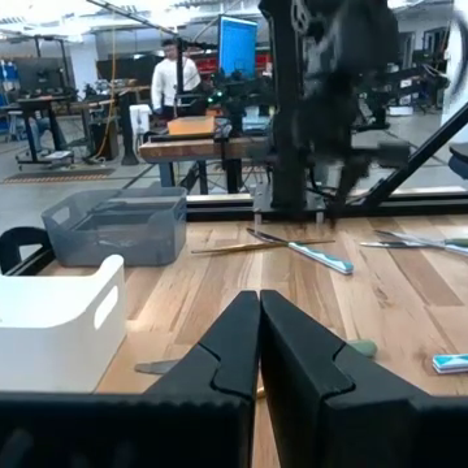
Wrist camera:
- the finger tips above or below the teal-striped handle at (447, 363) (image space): above
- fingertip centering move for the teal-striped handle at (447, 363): 6.7 inches to the right / 6.1 inches down
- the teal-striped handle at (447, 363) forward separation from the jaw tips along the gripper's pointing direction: 7.5 inches
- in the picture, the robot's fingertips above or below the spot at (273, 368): above
